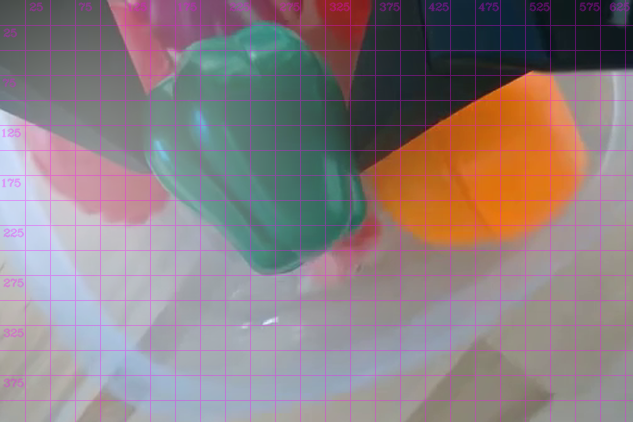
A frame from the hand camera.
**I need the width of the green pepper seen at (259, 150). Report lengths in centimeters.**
4 cm.

